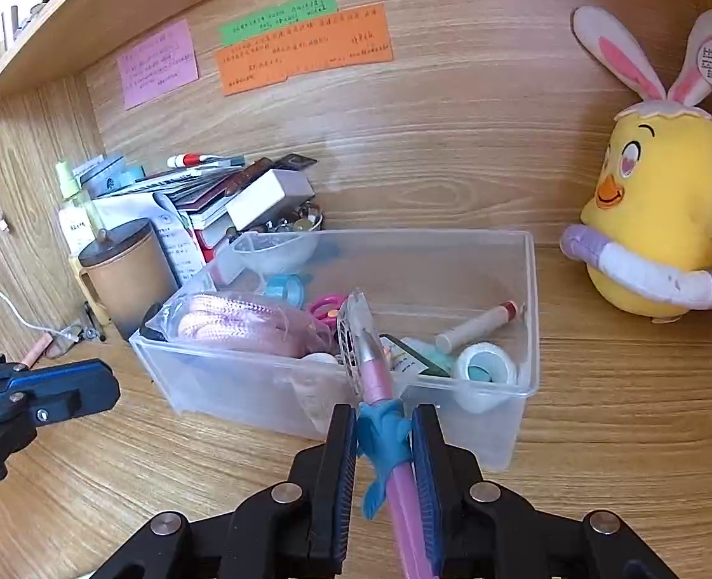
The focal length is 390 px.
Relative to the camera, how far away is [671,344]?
23.5 cm

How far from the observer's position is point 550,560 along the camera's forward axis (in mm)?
57

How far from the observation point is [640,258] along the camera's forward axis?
8.21 inches

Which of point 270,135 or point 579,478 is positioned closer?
point 579,478

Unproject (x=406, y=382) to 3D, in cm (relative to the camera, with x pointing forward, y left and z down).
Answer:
(17.3, -2.3, 4.2)

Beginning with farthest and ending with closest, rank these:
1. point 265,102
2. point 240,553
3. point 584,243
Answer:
point 265,102 > point 584,243 > point 240,553

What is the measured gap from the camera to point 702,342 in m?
0.224

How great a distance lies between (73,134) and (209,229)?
32.4cm

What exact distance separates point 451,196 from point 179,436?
34.8 cm

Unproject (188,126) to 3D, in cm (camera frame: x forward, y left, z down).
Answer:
(45.5, 22.2, -21.8)

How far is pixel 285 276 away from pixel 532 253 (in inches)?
8.33

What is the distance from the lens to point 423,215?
0.426 metres

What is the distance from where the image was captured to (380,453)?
11.3 cm

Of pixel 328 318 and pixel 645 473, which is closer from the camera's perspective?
pixel 645 473

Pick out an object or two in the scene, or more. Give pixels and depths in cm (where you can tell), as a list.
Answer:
- clear plastic bin [520,408]
- pink pen [406,510]: 9.7 cm
- yellow chick plush [660,231]: 20.4 cm

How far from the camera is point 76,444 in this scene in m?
0.267

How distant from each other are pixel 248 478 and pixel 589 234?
290 mm

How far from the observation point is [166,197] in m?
0.363
